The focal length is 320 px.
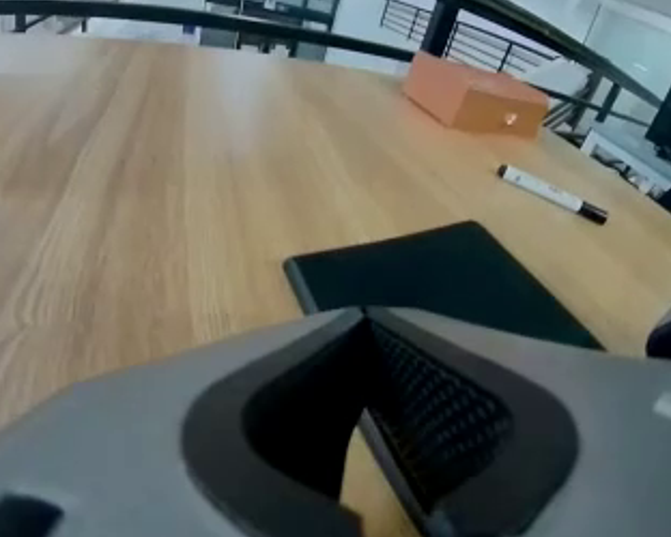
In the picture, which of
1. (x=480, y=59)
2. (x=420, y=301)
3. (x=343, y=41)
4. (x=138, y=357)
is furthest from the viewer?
(x=480, y=59)

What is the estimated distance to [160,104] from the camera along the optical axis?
269mm

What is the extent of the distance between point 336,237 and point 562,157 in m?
0.489

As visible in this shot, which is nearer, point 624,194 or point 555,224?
point 555,224

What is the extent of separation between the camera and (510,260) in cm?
21.5

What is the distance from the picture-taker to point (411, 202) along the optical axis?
26.5cm

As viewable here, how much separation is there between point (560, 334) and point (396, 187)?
0.560 ft

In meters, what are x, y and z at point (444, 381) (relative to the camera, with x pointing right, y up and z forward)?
(0.025, -0.028, 0.078)

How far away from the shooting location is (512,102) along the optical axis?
0.424 m

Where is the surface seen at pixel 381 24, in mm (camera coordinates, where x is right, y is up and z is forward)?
(849, 4514, 4860)

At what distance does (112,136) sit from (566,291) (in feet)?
1.247

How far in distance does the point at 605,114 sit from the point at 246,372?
208.0 cm

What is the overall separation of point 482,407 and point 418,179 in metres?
0.260

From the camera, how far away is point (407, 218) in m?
0.250

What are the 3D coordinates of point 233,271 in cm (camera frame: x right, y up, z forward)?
(-5.5, -0.3, 17.8)

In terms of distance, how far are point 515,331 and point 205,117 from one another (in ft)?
0.994

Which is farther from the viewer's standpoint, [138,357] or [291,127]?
[291,127]

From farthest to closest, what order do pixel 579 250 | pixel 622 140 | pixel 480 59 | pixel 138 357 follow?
1. pixel 480 59
2. pixel 622 140
3. pixel 579 250
4. pixel 138 357

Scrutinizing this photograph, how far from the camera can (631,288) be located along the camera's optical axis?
0.815 ft

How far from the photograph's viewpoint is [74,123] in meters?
0.213

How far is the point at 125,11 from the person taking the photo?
409 millimetres

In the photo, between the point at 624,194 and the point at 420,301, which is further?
the point at 624,194

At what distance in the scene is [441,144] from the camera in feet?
1.212
